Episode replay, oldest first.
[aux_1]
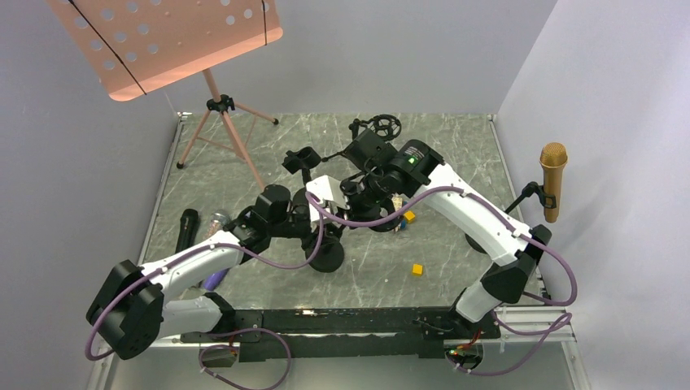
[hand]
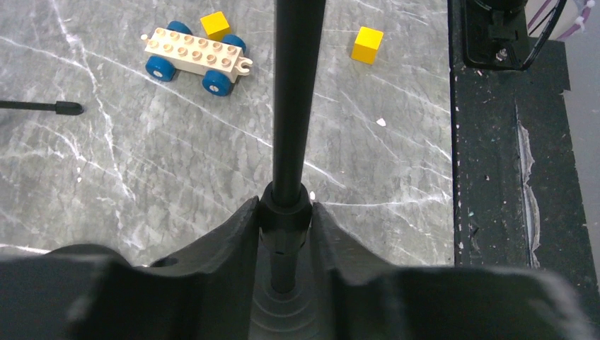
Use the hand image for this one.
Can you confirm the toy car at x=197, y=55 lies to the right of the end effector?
no

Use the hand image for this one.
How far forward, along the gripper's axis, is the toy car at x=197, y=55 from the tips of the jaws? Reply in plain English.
Approximately 8in.

